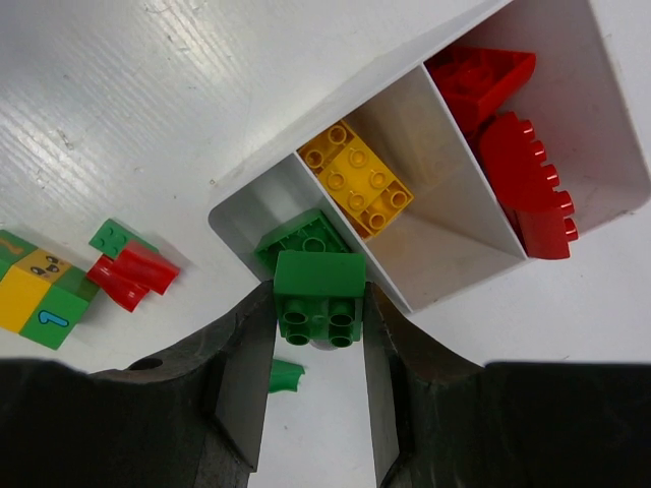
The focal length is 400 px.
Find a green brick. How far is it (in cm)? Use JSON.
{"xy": [319, 290], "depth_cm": 13.4}
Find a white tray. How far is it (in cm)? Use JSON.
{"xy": [242, 206], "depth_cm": 23.5}
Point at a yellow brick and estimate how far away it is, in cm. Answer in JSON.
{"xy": [355, 178], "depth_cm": 20.9}
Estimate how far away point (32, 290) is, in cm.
19.4
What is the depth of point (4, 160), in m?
0.203
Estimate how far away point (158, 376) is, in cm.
6.5
